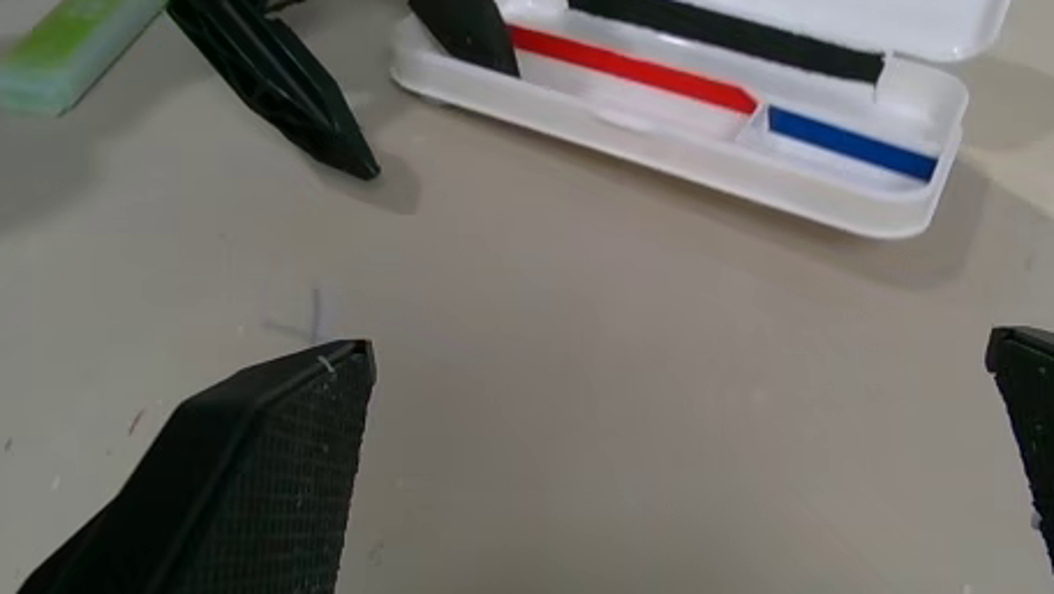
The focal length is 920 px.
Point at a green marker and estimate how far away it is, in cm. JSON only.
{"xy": [40, 79], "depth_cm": 29.7}
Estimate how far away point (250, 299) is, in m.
0.256
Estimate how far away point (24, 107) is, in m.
0.298
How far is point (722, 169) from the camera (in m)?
0.286
